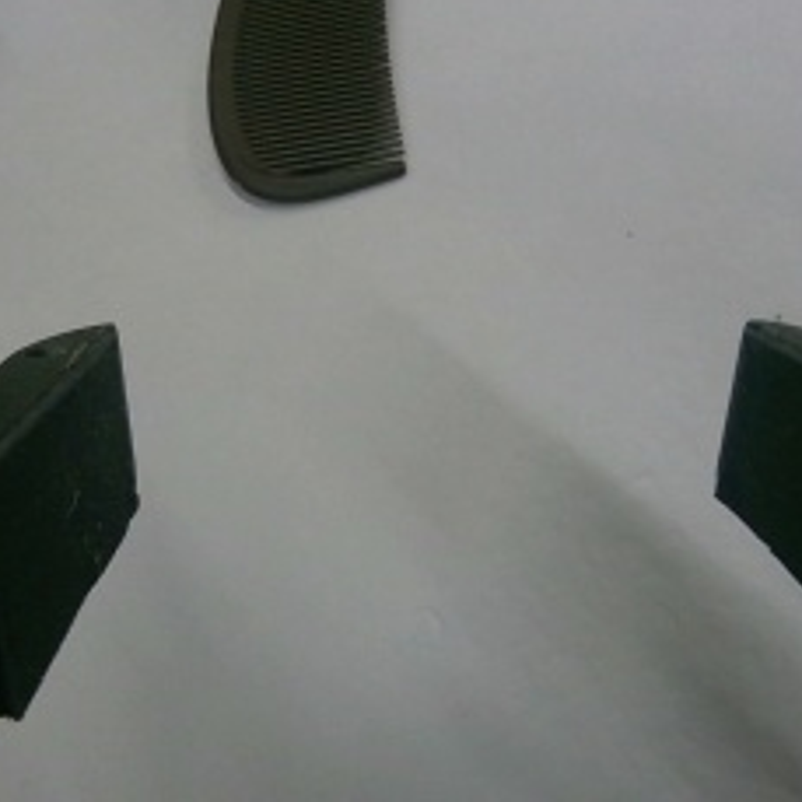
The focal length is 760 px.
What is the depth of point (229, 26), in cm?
21.9
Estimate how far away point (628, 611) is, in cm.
12.6
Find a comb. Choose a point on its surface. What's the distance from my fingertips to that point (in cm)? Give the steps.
Where the fingertips would meet: at (433, 425), depth ≈ 11.2 cm
Comb: at (306, 127), depth ≈ 19.5 cm
Forward = object depth - fingertip depth = 19.5 - 11.2 = 8.3 cm
Right of the fingertips ≈ -2.6 cm
Down from the fingertips ≈ -7.1 cm
Distance = √(forward² + right² + down²) = √(8.3² + (-2.6)² + (-7.1)²) = 11.2 cm
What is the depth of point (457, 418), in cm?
15.1
